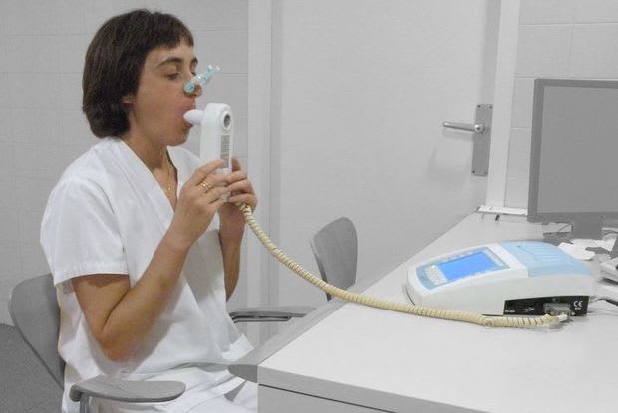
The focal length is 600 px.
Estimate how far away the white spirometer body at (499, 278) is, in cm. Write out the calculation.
Opposite edges: (406, 277), (593, 279)
Real size: about 32.9 cm
Size in the image = sqrt((593 - 406)^2 + (279 - 277)^2) = 187 px
Depth = focal length * real size / size in the image = 600 * 32.9 / 187 = 105.6 cm
